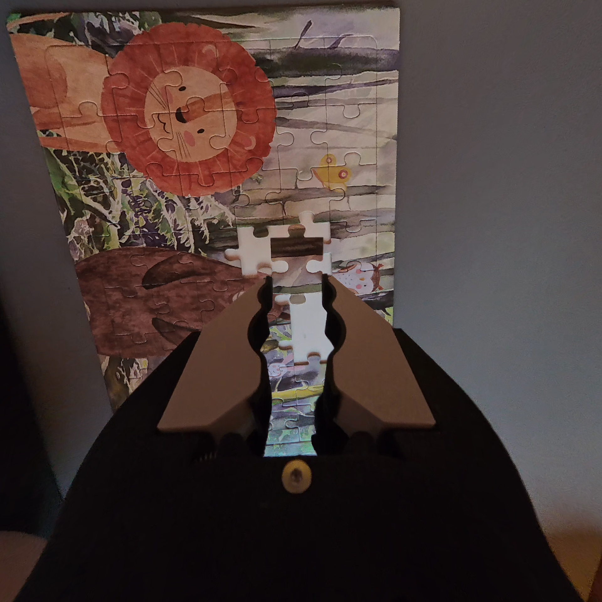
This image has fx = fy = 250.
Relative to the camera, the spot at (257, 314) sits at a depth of 10.3 centimetres.
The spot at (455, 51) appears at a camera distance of 15.1 centimetres.
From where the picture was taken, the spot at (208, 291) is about 17.7 centimetres away.
